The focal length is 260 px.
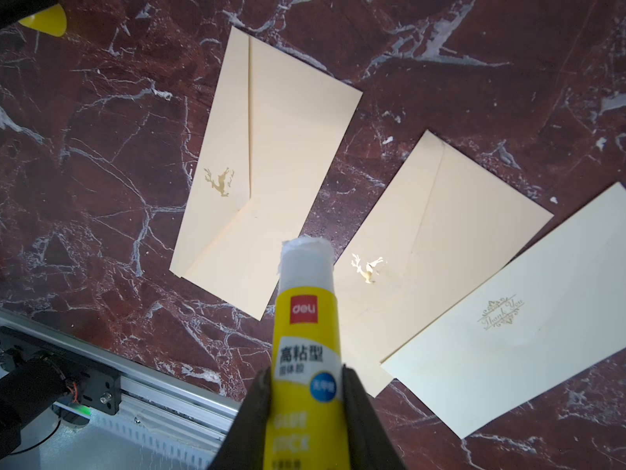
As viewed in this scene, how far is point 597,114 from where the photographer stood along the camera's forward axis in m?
0.177

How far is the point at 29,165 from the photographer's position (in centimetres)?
27.3

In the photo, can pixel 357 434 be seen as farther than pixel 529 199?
No

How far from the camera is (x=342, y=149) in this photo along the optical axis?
0.211m

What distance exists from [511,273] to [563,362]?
3.55 inches

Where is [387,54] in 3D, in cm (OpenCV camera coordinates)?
(5.2, -11.9, 18.7)

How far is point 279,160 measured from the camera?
0.223 meters

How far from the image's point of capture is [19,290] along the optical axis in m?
0.338

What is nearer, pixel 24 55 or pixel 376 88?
pixel 376 88

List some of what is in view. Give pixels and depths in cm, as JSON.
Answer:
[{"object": "yellow glue stick", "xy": [306, 326], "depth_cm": 8.9}]

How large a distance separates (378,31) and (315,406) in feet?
0.697

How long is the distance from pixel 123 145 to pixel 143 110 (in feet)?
0.134

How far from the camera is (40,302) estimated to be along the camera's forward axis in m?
0.337

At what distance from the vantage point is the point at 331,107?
203 mm

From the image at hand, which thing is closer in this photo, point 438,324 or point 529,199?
point 529,199

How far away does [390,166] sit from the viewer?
0.209 m

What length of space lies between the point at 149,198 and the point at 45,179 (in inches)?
5.11

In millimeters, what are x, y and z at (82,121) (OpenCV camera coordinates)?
(-223, -102, 245)
